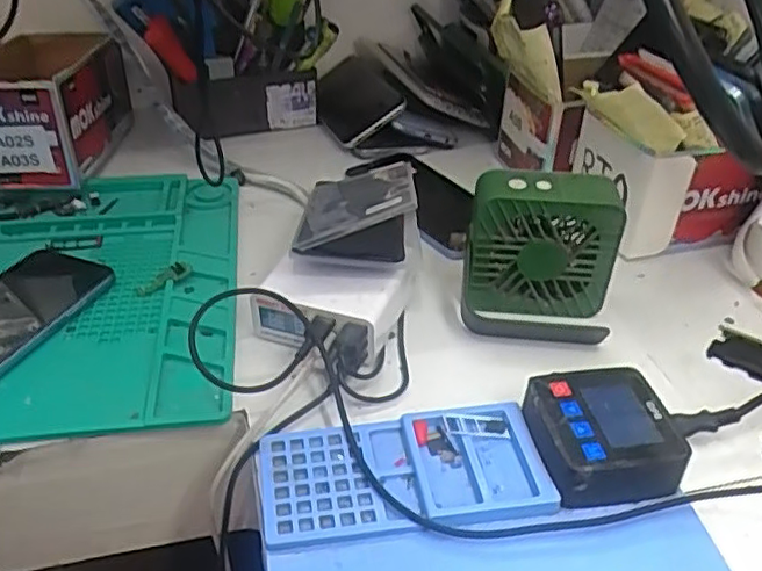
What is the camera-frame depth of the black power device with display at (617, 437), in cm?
38.6
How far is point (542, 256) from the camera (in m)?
0.44
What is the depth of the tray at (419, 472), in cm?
37.3
